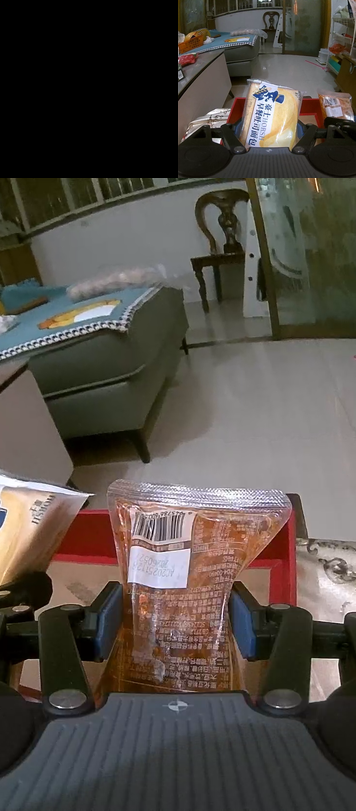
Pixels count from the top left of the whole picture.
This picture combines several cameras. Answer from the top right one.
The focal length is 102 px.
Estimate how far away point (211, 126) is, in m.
0.289
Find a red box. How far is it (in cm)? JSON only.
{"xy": [307, 108], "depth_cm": 31.5}
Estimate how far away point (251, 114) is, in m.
0.126
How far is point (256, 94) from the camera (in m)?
0.142
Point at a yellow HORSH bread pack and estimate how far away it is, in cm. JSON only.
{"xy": [272, 116], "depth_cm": 12.7}
